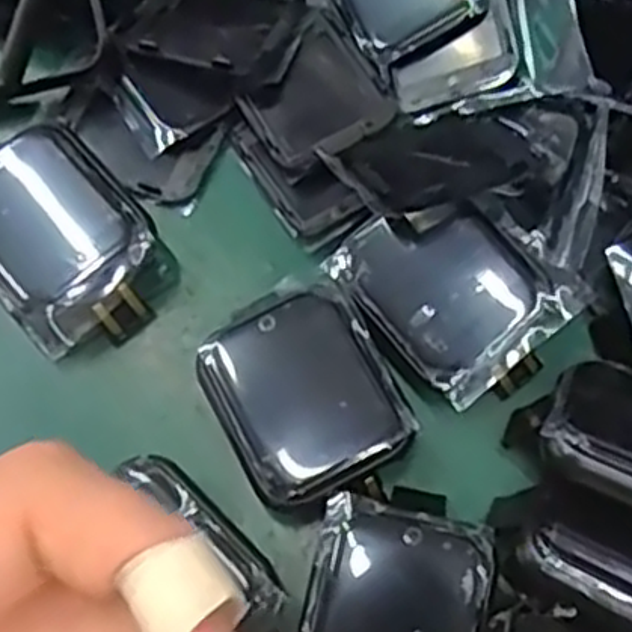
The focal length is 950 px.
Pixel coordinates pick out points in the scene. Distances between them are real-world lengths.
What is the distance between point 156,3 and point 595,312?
13.2cm

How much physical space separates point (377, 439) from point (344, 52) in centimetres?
9.9

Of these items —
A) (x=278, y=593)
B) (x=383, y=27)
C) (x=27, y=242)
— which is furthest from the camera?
(x=383, y=27)

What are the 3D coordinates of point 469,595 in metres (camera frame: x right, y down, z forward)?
(0.030, 0.055, 0.184)

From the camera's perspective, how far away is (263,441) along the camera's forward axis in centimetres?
19.7

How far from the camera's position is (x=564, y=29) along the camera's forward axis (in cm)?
22.4

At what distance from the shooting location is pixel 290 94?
0.241 metres

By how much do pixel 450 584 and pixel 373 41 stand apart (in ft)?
0.427

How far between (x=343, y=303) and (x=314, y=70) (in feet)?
0.223

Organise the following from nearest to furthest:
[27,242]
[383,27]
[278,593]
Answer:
[278,593] < [27,242] < [383,27]

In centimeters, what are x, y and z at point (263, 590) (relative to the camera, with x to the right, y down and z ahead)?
(-1.0, 5.5, 18.8)

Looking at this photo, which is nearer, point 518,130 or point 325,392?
point 325,392

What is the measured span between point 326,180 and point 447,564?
0.094 metres

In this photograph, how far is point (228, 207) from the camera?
0.233m

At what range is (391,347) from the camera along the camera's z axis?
0.206 meters

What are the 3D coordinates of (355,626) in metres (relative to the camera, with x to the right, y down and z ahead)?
(0.008, 0.061, 0.184)

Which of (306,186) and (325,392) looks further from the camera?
(306,186)

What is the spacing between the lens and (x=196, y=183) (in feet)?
0.771

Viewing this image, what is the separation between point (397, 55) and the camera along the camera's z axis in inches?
9.20

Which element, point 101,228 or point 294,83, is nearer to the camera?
point 101,228

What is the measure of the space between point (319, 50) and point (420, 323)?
0.080 meters

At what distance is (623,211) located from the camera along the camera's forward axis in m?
0.212

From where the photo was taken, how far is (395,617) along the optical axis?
18.4 cm
